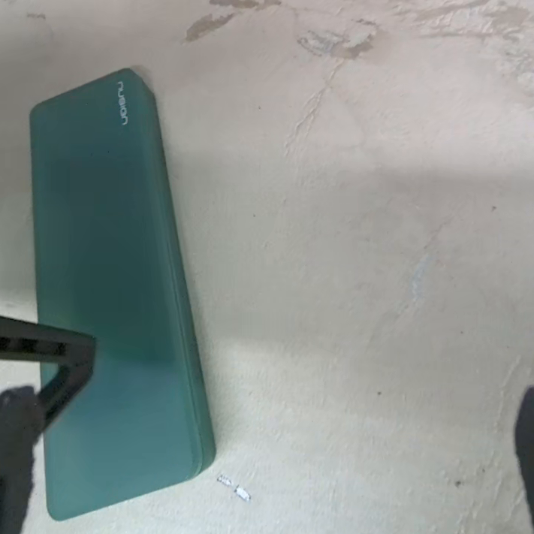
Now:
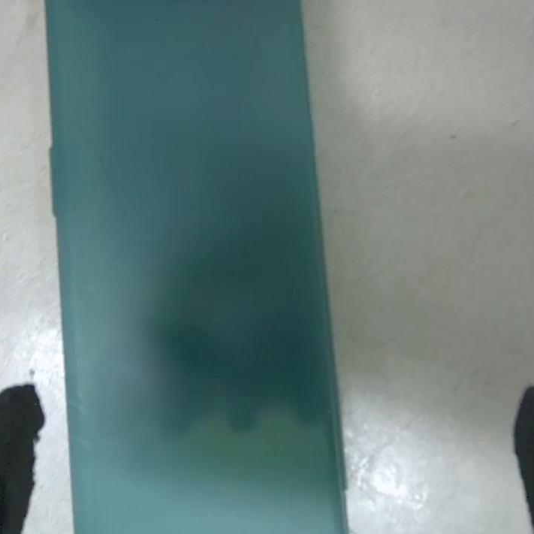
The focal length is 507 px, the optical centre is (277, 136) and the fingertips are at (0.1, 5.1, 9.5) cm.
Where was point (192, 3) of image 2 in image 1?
[101, 178]
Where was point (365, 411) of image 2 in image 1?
[224, 388]
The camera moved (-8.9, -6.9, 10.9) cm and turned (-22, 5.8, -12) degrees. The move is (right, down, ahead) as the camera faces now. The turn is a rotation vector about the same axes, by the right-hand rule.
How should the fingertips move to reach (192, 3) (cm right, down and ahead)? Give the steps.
Same point in image 1: (101, 178)
Lens distortion: small
Without the rotation = (101, 178) rotated by (22, -5.8, 12) degrees = (45, -71)
Disparity in x = 45 − 192 = -147 px
Pixels from centre = 45 − 277 = -232 px
Depth = (focal length × move right − pixels from centre × move ahead) / disparity = (507 × (-8.9) − (-232) × 10.9) / (-147) = (-4512.3 − (-2528.8)) / (-147) = -1983.5 / (-147) = 13.5 cm
Right of the camera ≈ -2.3 cm
Down from the camera ≈ -3.3 cm
Offset = (right, down, depth) − fingertips = (-2.3, -3.3, 13.5) − (0.1, 5.1, 9.5) = (-2.4, -8.4, 4.0) cm
Between the fingers? no
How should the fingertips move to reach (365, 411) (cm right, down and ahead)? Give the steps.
Same point in image 1: (224, 388)
Lens distortion: small
Without the rotation = (224, 388) rotated by (22, -5.8, 12) degrees = (151, 159)
Disparity in y = 159 − 411 = -252 px
Pixels from centre = 159 − 136 = 23 px
Depth = (focal length × move down − pixels from centre × move ahead) / disparity = (507 × (-6.9) − 23 × 10.9) / (-252) = (-3498.3 − 250.7) / (-252) = -3749 / (-252) = 14.9 cm
Right of the camera ≈ 2.6 cm
Down from the camera ≈ 7.6 cm
Offset = (right, down, depth) − fingertips = (2.6, 7.6, 14.9) − (0.1, 5.1, 9.5) = (2.5, 2.5, 5.4) cm
Between the fingers? no
